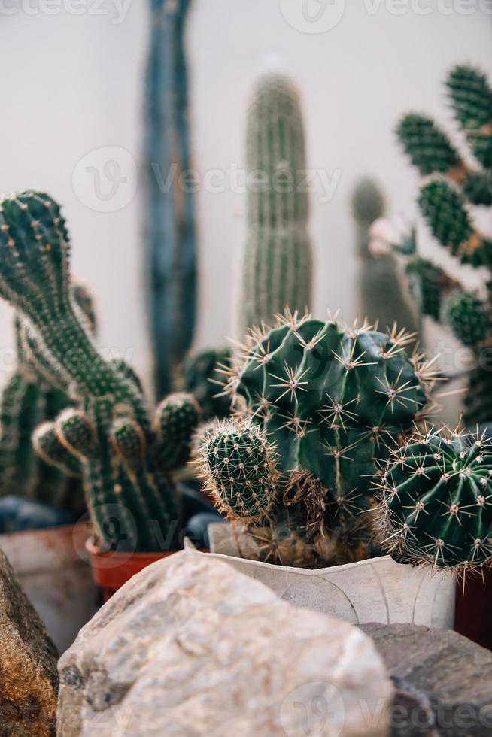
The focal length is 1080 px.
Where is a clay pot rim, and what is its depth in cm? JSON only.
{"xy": [125, 554], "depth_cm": 62.5}
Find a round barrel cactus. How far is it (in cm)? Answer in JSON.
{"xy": [314, 432], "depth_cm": 55.2}
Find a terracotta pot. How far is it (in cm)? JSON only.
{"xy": [118, 566], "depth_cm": 62.1}
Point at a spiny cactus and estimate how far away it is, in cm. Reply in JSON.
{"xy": [275, 207], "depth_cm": 75.5}
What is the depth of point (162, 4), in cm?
87.5
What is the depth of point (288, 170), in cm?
75.5
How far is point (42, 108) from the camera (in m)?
0.891
